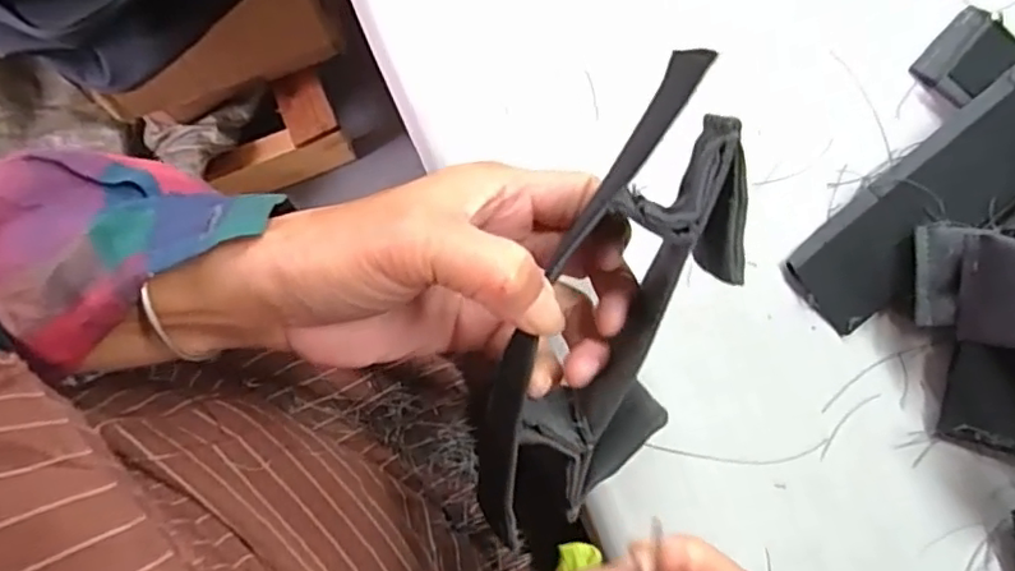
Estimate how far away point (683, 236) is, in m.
0.222
